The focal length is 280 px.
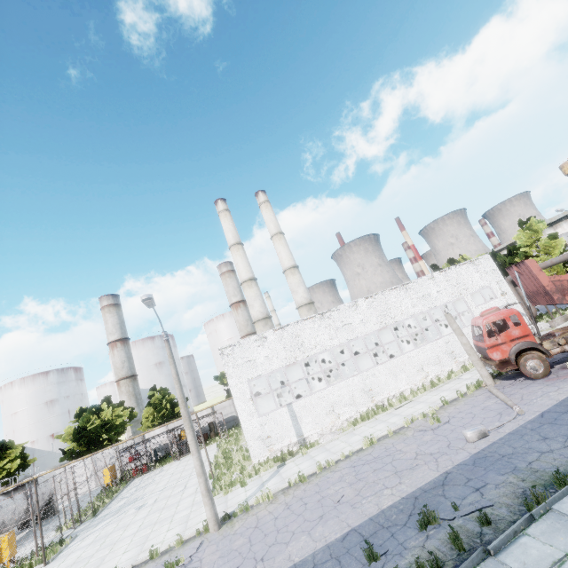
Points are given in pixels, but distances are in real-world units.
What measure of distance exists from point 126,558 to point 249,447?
7.56 meters

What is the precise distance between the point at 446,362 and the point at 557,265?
15065 millimetres

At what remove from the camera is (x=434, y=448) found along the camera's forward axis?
11.8m

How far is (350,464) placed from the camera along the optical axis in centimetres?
1341

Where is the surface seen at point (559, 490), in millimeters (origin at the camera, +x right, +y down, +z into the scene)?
(7065, 5290, 7281)

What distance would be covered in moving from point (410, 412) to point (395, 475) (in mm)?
7223

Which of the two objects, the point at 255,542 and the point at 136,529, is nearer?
the point at 255,542

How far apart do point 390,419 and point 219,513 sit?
1072 centimetres

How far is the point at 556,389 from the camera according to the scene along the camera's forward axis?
1292cm

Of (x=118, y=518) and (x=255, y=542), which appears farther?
(x=118, y=518)

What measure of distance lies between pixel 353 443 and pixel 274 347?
7851mm

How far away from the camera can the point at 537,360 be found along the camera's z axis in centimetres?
1477

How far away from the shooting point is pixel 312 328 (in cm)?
2158

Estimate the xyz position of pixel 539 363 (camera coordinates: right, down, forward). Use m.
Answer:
(13.23, 4.12, 14.73)

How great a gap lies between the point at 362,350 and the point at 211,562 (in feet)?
75.2

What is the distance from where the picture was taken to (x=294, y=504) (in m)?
11.8

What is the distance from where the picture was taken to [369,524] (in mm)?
8750

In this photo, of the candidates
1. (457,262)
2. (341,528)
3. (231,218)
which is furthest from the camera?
(231,218)

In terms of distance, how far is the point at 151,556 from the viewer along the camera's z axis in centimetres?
1173

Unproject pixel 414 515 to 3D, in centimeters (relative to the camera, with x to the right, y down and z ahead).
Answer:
(387, 684, 841)

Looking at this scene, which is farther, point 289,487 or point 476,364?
point 476,364

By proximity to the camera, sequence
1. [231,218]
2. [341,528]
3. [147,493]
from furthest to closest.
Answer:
[231,218] → [147,493] → [341,528]

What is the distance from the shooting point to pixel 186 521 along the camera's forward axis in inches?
559
